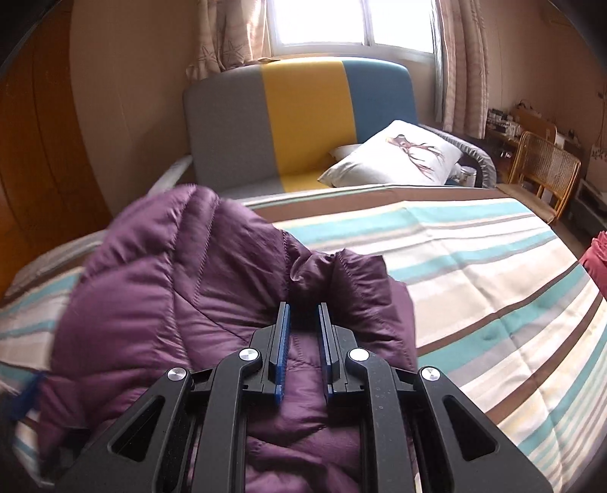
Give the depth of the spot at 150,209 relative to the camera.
~135 mm
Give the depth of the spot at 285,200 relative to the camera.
~353 mm
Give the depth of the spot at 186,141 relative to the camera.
~1081 mm
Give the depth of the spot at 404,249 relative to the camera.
~251 mm
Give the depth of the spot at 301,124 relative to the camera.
~861 mm
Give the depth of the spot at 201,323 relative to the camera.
~102 mm
